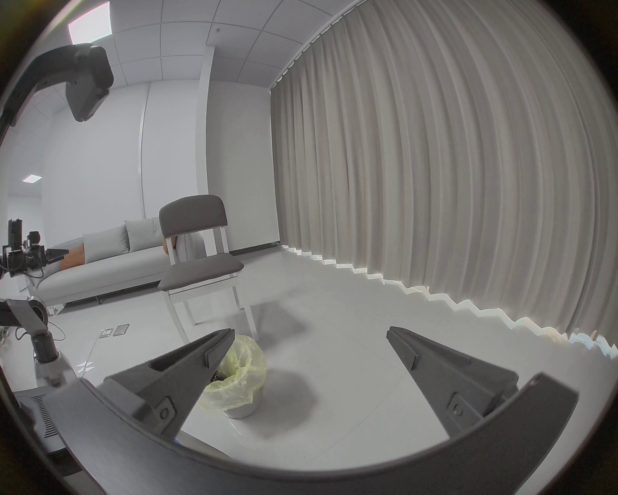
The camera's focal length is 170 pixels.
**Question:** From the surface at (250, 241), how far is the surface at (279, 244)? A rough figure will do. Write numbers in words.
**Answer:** fifty-four centimetres

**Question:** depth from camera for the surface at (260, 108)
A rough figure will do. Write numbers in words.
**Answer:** two hundred twenty-eight centimetres

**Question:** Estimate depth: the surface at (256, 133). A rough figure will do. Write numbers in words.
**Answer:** two hundred thirty-four centimetres

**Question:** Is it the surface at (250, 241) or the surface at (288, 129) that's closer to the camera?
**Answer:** the surface at (288, 129)

